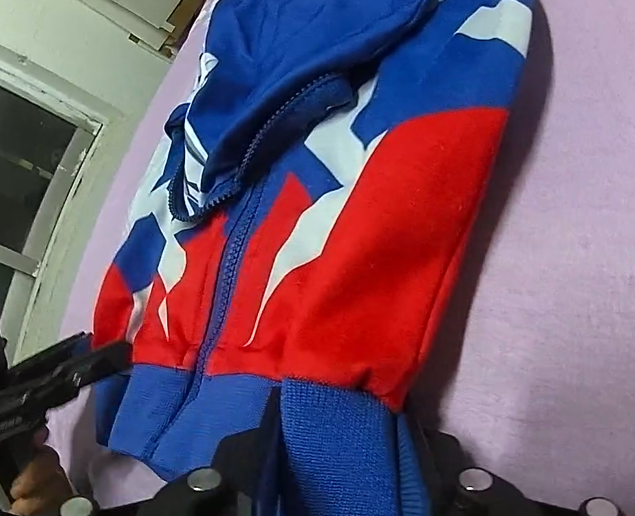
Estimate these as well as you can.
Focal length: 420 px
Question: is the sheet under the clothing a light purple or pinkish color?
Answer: Yes, the sheet is a pale purple-pink.

Question: Which is further off, the blue ribbed hem near (334,436) or point (87,109)?
Answer: Point (87,109)

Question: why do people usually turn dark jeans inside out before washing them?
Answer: To help keep the color from fading

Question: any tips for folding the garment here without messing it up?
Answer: Smooth it flat first, then fold the sleeves inward without snagging the zipper.

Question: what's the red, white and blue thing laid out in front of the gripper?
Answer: It's a zip-up jacket with a blue ribbed waistband.

Question: Please estimate how far point (385,312) lies from the blue ribbed hem near (334,436). Write numbers in words.
Answer: Three centimetres

